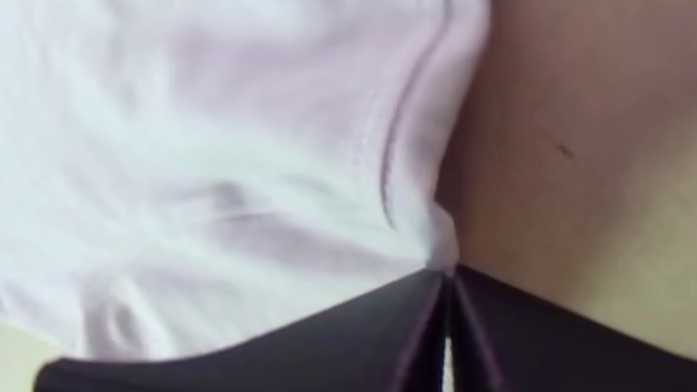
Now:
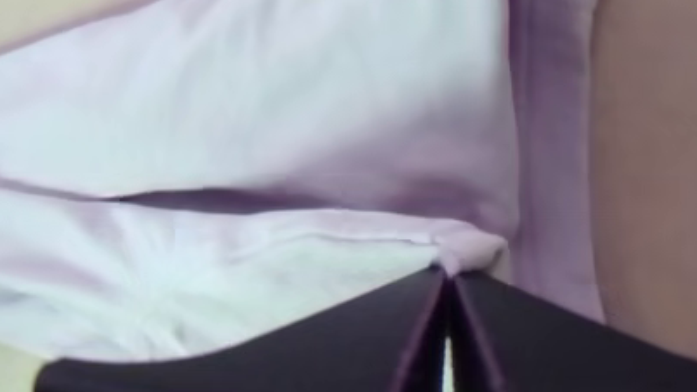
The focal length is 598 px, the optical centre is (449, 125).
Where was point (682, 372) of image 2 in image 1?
on the gripper
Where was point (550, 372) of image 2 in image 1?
on the gripper
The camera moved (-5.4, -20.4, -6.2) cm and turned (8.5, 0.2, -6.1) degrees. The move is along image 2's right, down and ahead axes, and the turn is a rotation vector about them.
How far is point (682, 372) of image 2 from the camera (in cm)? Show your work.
Same point in image 1: it moves with the camera, so can't triangulate
Depth by eye ≈ 5.2 cm
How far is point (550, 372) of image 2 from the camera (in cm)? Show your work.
Same point in image 1: it moves with the camera, so can't triangulate
Depth by eye ≈ 5.4 cm
